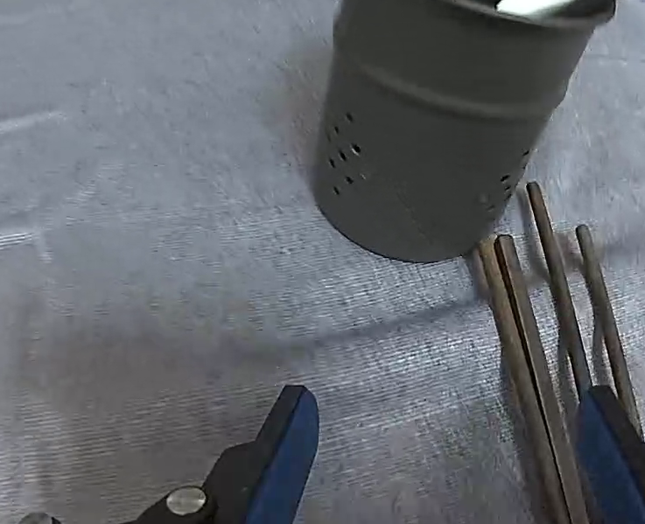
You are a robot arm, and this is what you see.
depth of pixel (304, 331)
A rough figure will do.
It's 18 cm away.
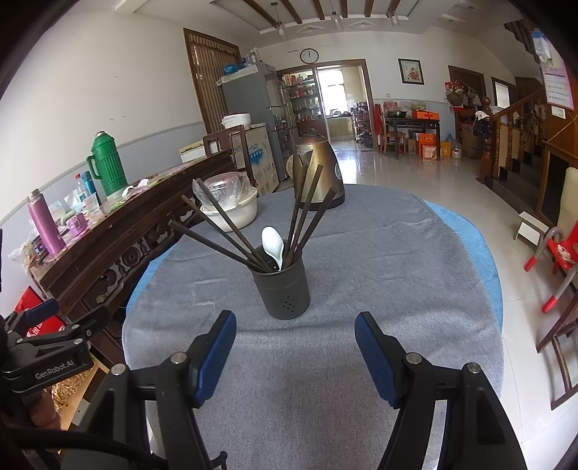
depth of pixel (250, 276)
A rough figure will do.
It's 45 cm away.
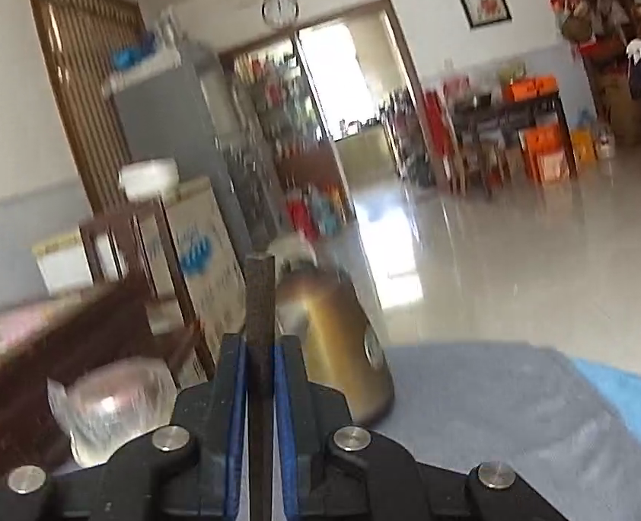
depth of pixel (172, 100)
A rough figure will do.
It's 274 cm away.
